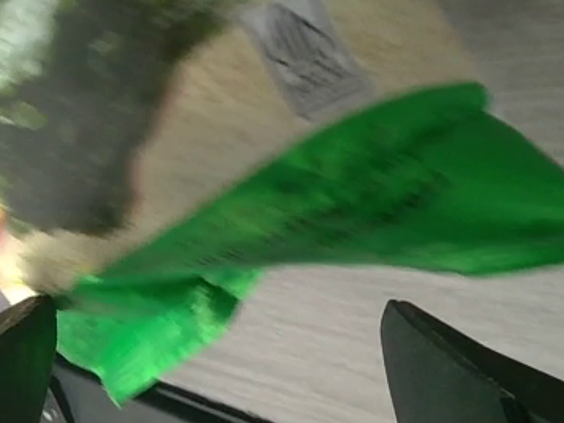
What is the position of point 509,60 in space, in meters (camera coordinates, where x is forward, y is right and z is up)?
(0.165, 0.058, 0.038)

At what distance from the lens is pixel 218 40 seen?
103 millimetres

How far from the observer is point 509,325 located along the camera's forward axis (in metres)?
0.203

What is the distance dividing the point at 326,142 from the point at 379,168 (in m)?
0.010

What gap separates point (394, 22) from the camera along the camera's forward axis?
0.349ft

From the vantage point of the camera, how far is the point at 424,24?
0.108 m

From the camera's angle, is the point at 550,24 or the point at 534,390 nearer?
the point at 534,390

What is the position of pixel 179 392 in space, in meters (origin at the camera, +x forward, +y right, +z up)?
(0.358, -0.061, -0.107)

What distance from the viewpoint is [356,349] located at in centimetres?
25.0

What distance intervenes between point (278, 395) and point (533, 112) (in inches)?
7.27

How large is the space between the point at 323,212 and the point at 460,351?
0.034m

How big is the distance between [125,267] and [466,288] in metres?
0.125

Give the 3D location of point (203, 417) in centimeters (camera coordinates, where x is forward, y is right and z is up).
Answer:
(35.5, -4.6, -12.1)

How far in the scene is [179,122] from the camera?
0.106 metres

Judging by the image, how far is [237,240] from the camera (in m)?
0.112

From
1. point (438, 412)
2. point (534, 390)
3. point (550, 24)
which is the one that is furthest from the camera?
point (550, 24)

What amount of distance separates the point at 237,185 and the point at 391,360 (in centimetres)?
6.6

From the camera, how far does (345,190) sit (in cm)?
10.6

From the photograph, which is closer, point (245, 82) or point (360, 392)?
point (245, 82)

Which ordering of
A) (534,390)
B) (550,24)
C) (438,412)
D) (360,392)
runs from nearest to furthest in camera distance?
(534,390) → (438,412) → (550,24) → (360,392)

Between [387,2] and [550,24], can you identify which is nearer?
[387,2]

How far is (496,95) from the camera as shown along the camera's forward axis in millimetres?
170

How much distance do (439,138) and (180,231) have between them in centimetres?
4.8
